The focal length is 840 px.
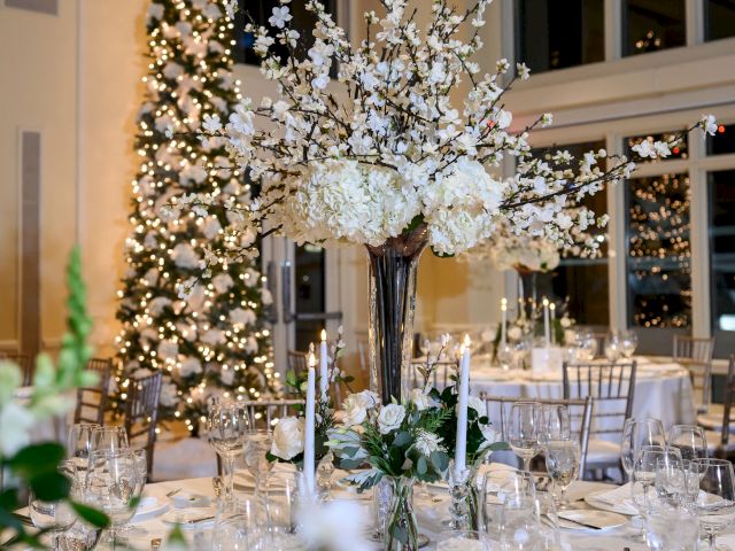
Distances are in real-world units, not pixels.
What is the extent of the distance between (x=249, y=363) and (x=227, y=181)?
1.45m

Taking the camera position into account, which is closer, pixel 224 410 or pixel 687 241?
pixel 224 410

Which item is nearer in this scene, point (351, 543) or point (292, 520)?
point (351, 543)

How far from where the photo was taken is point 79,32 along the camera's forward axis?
23.4 feet

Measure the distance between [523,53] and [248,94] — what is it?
2.73 metres

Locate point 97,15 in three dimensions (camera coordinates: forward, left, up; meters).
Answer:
(7.18, 2.32, 2.23)

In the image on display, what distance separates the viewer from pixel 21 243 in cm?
683

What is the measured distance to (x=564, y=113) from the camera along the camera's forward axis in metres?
7.66

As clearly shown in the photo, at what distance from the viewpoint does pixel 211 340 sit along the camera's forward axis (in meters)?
6.39

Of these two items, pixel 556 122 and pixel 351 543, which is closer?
pixel 351 543

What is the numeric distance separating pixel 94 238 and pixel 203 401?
1860 millimetres

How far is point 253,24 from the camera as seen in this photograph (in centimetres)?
220

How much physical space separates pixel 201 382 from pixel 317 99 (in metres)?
4.71

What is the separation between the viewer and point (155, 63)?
6637mm

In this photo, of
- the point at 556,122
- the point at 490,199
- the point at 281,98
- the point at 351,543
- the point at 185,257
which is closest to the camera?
the point at 351,543

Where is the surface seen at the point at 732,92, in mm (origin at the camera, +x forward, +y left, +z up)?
(6688, -2913, 1464)

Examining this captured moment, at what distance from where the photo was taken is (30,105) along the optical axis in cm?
693

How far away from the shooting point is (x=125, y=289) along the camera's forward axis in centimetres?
653

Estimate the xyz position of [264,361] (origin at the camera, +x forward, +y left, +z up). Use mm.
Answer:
(6754, 829, -690)

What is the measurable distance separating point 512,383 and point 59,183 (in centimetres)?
430

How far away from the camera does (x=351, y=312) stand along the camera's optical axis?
8953 millimetres

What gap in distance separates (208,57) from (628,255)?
159 inches

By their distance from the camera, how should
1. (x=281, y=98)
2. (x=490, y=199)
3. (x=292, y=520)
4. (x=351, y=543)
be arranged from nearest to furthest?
(x=351, y=543), (x=292, y=520), (x=490, y=199), (x=281, y=98)
